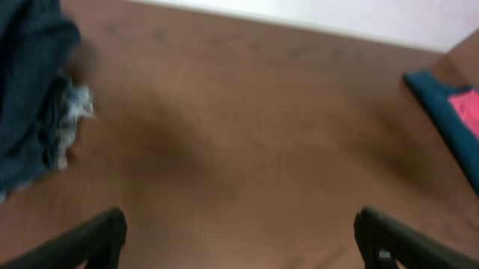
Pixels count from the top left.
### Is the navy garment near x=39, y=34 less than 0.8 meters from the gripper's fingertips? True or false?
True

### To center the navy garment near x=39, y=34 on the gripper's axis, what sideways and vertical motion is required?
0.226 meters to the left; 0.055 meters up

